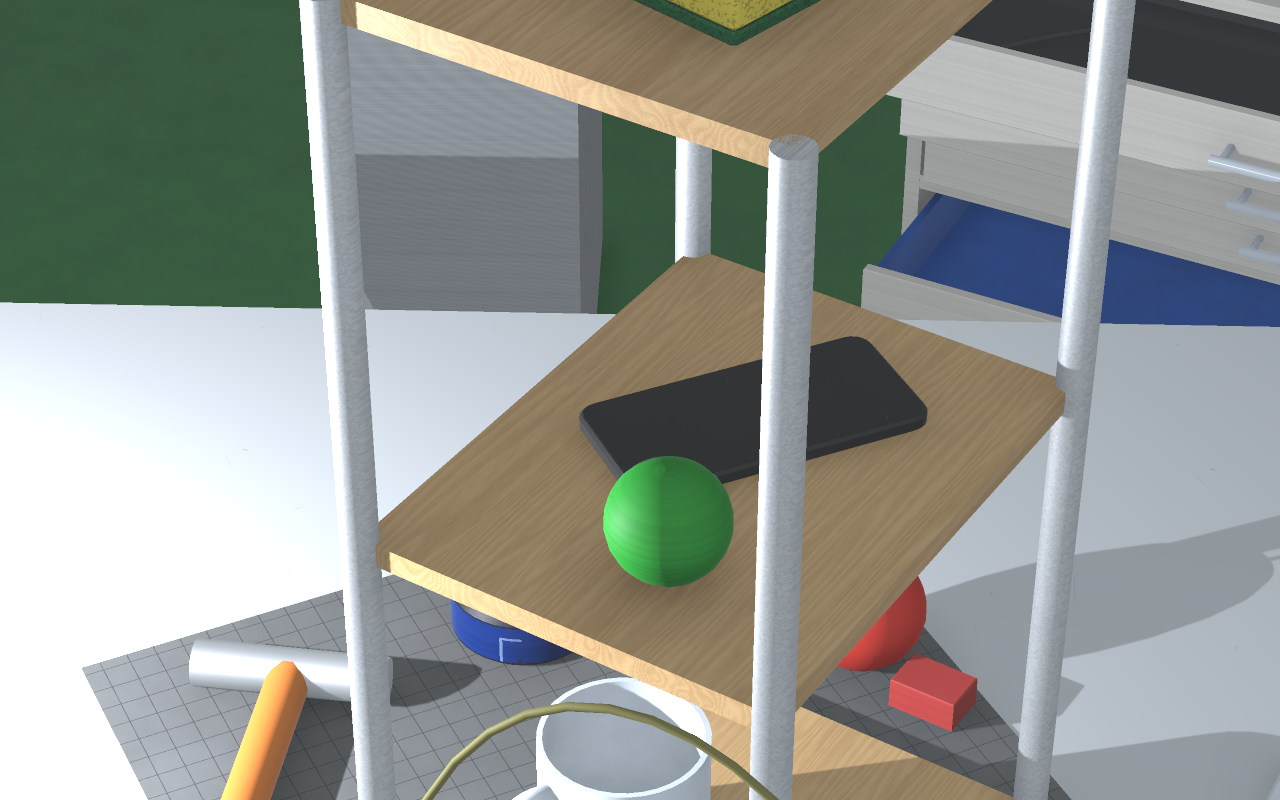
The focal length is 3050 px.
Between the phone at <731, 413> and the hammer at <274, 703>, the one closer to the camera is the phone.
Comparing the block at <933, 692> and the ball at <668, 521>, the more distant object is the block.
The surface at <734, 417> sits 1.42 meters from the camera.
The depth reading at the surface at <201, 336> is 1.99 meters.
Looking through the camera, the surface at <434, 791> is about 1.26 meters away.
